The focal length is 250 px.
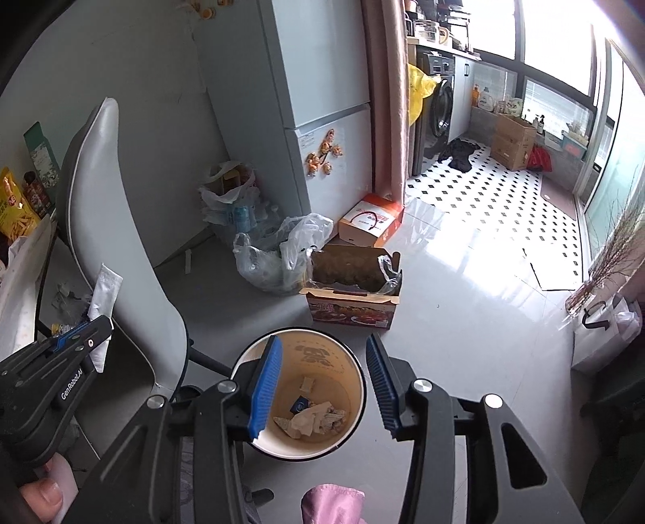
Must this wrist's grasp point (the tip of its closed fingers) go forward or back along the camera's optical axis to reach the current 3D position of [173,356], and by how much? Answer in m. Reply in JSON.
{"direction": "forward", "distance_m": 0.296}

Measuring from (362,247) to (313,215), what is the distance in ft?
0.66

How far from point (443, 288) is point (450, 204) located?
0.65 meters

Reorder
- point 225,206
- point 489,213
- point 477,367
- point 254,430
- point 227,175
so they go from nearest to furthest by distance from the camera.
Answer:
point 254,430 → point 477,367 → point 225,206 → point 227,175 → point 489,213

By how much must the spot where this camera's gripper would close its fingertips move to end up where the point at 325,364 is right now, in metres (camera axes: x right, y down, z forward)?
(0.005, 0.168, 0.427)

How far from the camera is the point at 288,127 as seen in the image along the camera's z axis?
0.69 metres

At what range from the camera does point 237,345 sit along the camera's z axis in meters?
0.88

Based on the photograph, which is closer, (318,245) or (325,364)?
(325,364)

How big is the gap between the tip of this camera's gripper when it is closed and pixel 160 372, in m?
0.43

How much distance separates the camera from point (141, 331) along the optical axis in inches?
12.57

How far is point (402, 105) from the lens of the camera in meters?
0.79

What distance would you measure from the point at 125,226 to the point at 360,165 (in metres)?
0.98

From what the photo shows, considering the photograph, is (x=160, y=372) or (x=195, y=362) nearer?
(x=160, y=372)

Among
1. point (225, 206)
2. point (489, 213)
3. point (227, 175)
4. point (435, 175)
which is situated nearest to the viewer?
point (225, 206)

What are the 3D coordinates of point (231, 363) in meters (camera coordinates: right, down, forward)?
(-0.334, 0.322, 0.834)

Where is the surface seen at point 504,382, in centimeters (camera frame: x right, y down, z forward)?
(66.4, 38.6, 65.7)

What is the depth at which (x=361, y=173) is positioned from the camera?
1.08 m

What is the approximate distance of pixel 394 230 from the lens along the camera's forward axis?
114.8 centimetres

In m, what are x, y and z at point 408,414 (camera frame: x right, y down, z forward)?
(0.026, 0.041, 0.062)

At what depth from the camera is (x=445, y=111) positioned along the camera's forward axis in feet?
4.18

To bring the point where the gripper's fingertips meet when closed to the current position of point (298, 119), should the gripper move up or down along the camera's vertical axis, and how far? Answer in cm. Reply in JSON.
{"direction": "up", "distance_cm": 53.1}

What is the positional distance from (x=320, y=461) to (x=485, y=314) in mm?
818

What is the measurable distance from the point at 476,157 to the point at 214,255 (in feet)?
7.14

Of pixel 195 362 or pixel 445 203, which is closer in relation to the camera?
pixel 195 362

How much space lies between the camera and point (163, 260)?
1.16m

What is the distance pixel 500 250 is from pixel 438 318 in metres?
0.58

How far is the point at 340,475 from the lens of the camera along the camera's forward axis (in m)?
0.57
